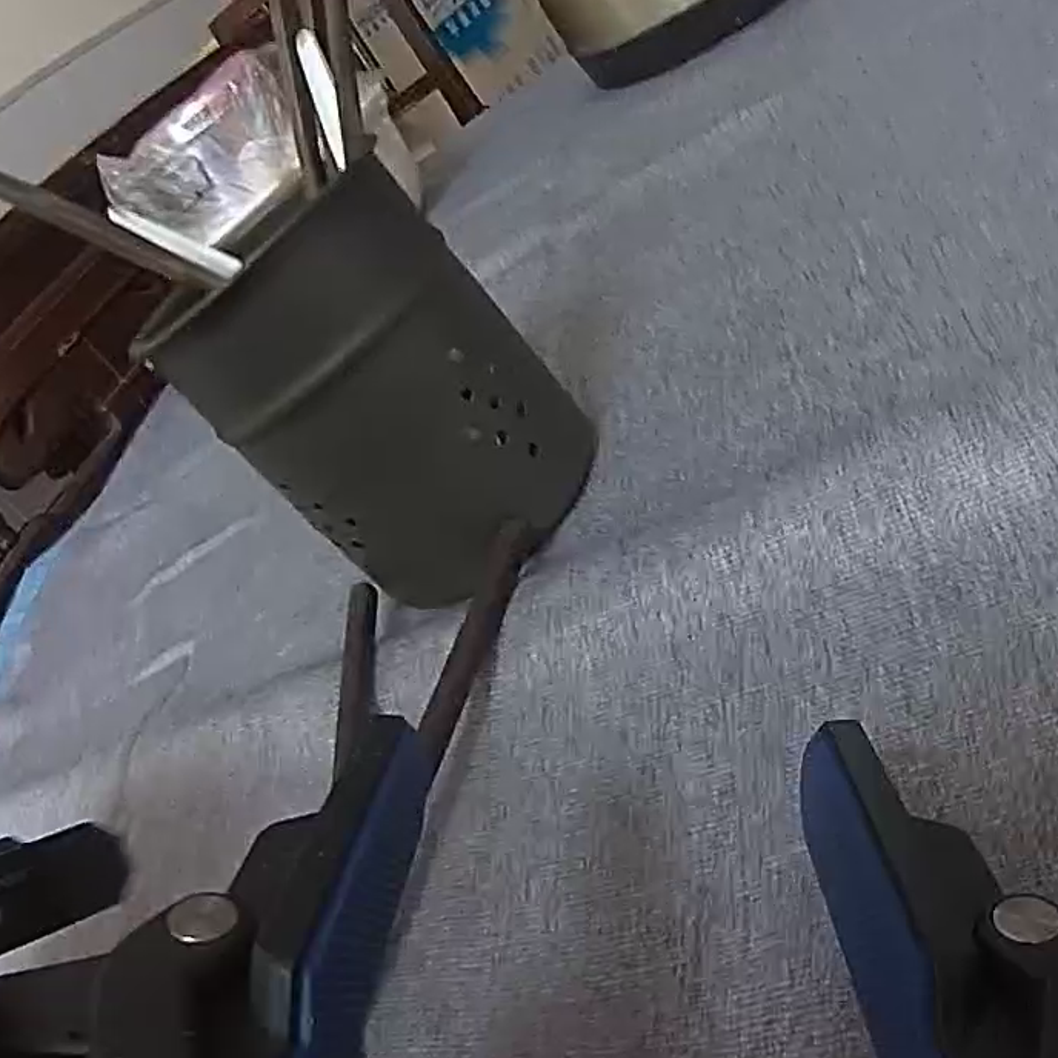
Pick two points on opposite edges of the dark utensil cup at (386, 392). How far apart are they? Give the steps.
Physical size ≈ 7.1 cm
Edges: (273, 485), (495, 304)
Size in the image = √((495 - 273)² + (485 - 304)²) = 286 px
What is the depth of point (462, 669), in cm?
21.0
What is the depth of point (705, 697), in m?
0.172
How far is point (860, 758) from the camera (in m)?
0.107
